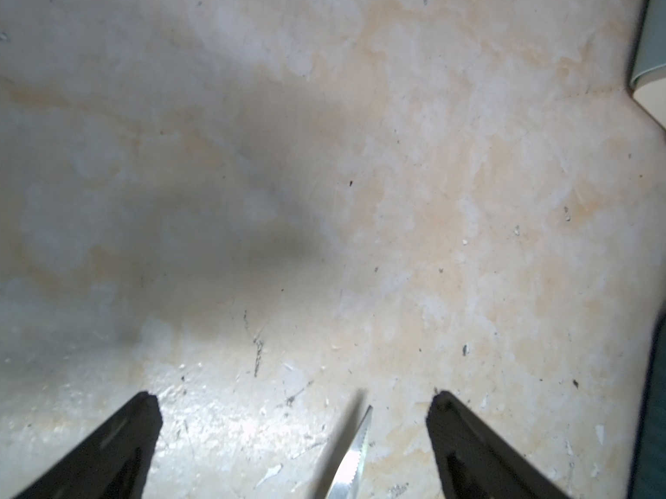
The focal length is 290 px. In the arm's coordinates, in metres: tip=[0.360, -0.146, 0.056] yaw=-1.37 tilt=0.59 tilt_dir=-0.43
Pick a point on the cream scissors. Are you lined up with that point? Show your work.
Cream scissors: pixel (350, 456)
Where the gripper would land: (270, 355)
Offset right in the image ~ 0.043 m
Offset up in the image ~ -0.056 m
Image right, in the arm's axes = (cos(yaw), sin(yaw)) = (cos(-1.37), sin(-1.37)) = (0.199, -0.980)
Image up, in the arm's axes = (-sin(yaw), cos(yaw)) = (0.980, 0.199)
Move = offset right * image right + offset up * image up = 0.043 * (0.199, -0.980) + (-0.056) * (0.980, 0.199) = (-0.046, -0.053) m
Goal = tip + move = (0.360, -0.146) + (-0.046, -0.053) = (0.314, -0.199) m
Distance to move = sqrt((-0.046)**2 + (-0.053)**2) = 0.070 m
Lined up (within 0.02 m)? 0.070 >= 0.02, so no
